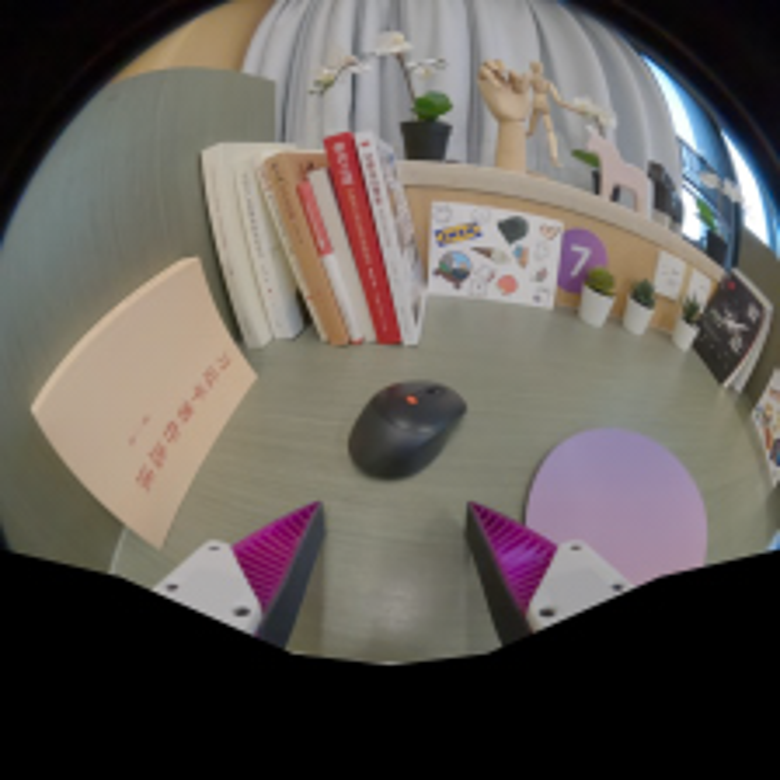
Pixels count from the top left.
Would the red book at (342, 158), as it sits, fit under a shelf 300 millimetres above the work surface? Yep.
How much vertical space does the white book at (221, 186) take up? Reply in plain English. The white book at (221, 186) rises 245 millimetres from the work surface.
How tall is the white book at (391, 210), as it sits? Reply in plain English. The white book at (391, 210) rises 229 millimetres from the work surface.
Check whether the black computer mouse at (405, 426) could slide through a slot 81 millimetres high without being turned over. Yep.
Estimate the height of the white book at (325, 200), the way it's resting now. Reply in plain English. The white book at (325, 200) rises 191 millimetres from the work surface.
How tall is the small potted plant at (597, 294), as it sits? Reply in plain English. As it sits, the small potted plant at (597, 294) is 87 millimetres tall.
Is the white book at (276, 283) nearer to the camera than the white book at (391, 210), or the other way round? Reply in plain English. Of the white book at (391, 210) and the white book at (276, 283), nearest the camera position is the white book at (391, 210).
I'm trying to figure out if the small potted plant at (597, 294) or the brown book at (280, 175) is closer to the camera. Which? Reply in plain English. When the small potted plant at (597, 294) and the brown book at (280, 175) are compared by distance to the camera, the closer is the brown book.
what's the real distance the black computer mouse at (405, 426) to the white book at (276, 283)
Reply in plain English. As the crow flies, the black computer mouse at (405, 426) to the white book at (276, 283) is 232 millimetres.
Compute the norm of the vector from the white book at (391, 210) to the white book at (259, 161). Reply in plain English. Measured point to point, the white book at (391, 210) and the white book at (259, 161) are 152 millimetres apart.
